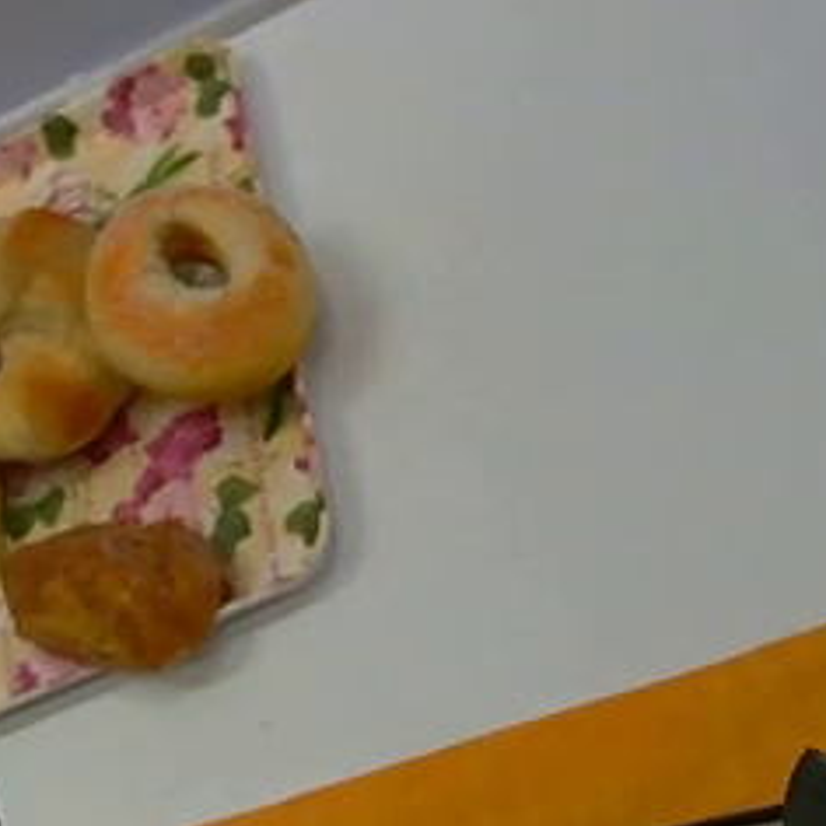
The brown pastry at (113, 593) is the target; the vertical direction the bread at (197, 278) needs to travel in the image is down.
In order to be centred horizontally, the brown pastry would have to be shifted to the right.
